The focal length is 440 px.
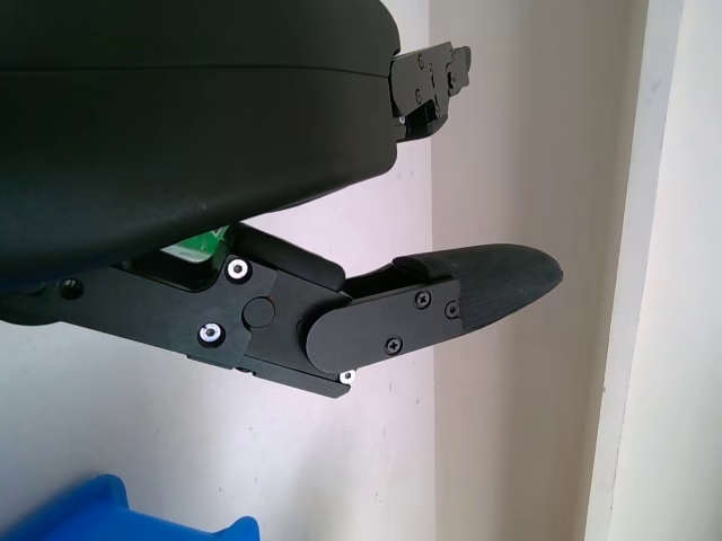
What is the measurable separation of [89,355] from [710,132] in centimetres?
61.9

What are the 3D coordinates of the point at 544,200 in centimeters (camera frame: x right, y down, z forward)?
(21.0, -7.6, 50.2)

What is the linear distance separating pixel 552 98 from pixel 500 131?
62 mm

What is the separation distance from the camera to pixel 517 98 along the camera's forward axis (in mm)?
494

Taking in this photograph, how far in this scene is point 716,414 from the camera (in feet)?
1.849

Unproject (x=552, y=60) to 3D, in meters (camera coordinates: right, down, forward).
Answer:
(0.207, -0.222, 0.473)

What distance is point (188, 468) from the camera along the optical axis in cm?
22.3

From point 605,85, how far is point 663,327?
0.311 m

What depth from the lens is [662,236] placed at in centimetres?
52.5

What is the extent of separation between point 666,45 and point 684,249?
0.237 metres

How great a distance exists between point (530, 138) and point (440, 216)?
13.7 centimetres

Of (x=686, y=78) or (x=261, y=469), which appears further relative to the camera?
(x=686, y=78)

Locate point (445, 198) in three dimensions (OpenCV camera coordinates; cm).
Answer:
(10.5, -8.3, 54.8)

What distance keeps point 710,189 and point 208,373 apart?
1.878 feet

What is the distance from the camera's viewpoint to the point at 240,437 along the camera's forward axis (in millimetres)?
256

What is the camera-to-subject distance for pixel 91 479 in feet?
0.578

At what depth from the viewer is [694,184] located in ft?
1.657

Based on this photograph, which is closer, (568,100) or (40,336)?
(40,336)

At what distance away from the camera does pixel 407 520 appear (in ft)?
1.736

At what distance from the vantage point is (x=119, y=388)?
18.5 centimetres

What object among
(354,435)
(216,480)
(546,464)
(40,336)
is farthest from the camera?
(546,464)

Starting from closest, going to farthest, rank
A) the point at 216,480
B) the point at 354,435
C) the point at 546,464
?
the point at 216,480 < the point at 354,435 < the point at 546,464

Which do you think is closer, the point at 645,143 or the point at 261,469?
the point at 261,469
